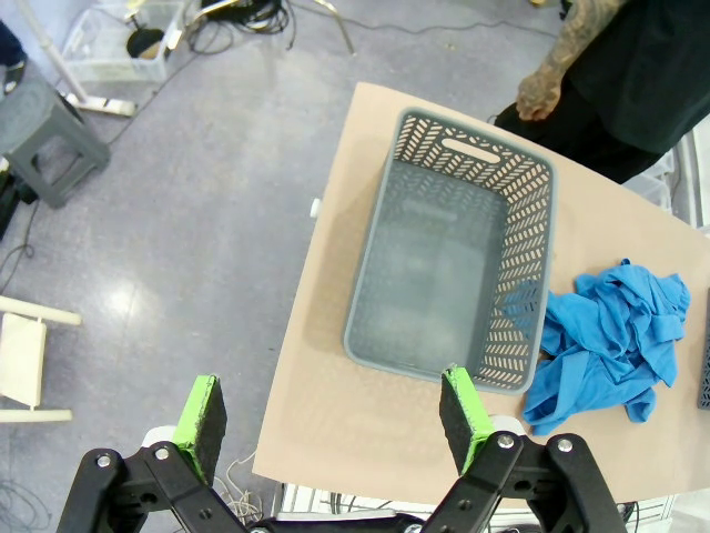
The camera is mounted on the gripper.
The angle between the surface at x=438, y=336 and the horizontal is 0°.
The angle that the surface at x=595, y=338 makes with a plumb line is 65°.
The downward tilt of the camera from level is 77°.
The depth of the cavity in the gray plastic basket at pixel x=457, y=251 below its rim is 0.119 m.
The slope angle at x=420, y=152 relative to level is 87°.
